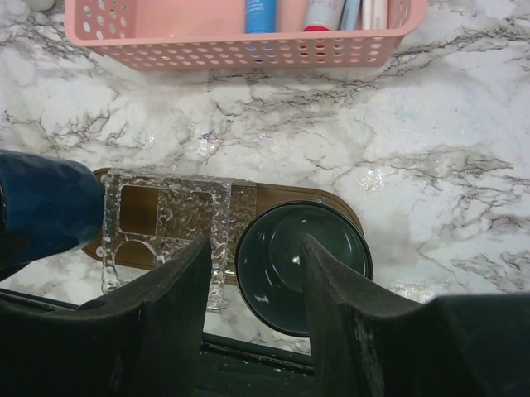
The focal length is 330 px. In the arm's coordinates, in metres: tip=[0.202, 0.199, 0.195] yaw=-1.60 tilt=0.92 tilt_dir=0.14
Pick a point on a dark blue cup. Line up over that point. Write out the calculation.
Dark blue cup: pixel (50, 196)
Going straight down, the gripper lands at: (297, 228)
Error right in the image ≈ -0.170 m
Error up in the image ≈ 0.028 m
Image right, in the arm's axes = (cos(yaw), sin(yaw)) = (cos(-1.60), sin(-1.60)) = (-0.029, -1.000)
Image up, in the arm's axes = (-sin(yaw), cos(yaw)) = (1.000, -0.029)
Move = error right × image right + error up × image up = -0.170 × (-0.029, -1.000) + 0.028 × (1.000, -0.029) = (0.033, 0.169) m
New position = tip + move = (0.202, 0.199) + (0.033, 0.169) = (0.235, 0.368) m
Length of the move = √(0.033² + 0.169²) = 0.172 m
Already lined up (within 0.02 m)? 0.172 ≥ 0.02, so no
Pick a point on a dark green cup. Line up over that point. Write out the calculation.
Dark green cup: pixel (267, 254)
Going straight down, the gripper lands at: (297, 228)
Error right in the image ≈ -0.022 m
Error up in the image ≈ -0.021 m
Image right, in the arm's axes = (cos(yaw), sin(yaw)) = (cos(-1.60), sin(-1.60)) = (-0.029, -1.000)
Image up, in the arm's axes = (-sin(yaw), cos(yaw)) = (1.000, -0.029)
Move = error right × image right + error up × image up = -0.022 × (-0.029, -1.000) + (-0.021) × (1.000, -0.029) = (-0.020, 0.023) m
New position = tip + move = (0.202, 0.199) + (-0.020, 0.023) = (0.182, 0.222) m
Length of the move = √((-0.020)² + 0.023²) = 0.030 m
Already lined up (within 0.02 m)? 0.030 ≥ 0.02, so no
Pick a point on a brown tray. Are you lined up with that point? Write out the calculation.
Brown tray: pixel (138, 200)
Going straight down, the gripper lands at: (297, 228)
Error right in the image ≈ -0.163 m
Error up in the image ≈ 0.028 m
Image right, in the arm's axes = (cos(yaw), sin(yaw)) = (cos(-1.60), sin(-1.60)) = (-0.029, -1.000)
Image up, in the arm's axes = (-sin(yaw), cos(yaw)) = (1.000, -0.029)
Move = error right × image right + error up × image up = -0.163 × (-0.029, -1.000) + 0.028 × (1.000, -0.029) = (0.033, 0.162) m
New position = tip + move = (0.202, 0.199) + (0.033, 0.162) = (0.235, 0.361) m
Length of the move = √(0.033² + 0.162²) = 0.165 m
Lined up (within 0.02 m)? 0.165 ≥ 0.02, so no
